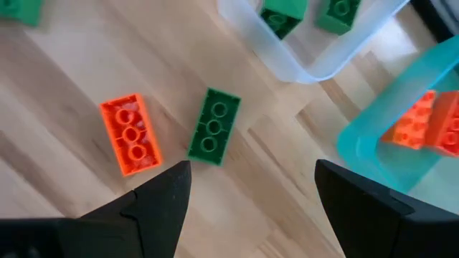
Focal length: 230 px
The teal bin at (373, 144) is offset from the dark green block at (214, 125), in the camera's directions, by 13.2 centimetres to the right, 1.6 centimetres down and 1.8 centimetres back.
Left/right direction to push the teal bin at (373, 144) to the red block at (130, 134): left.
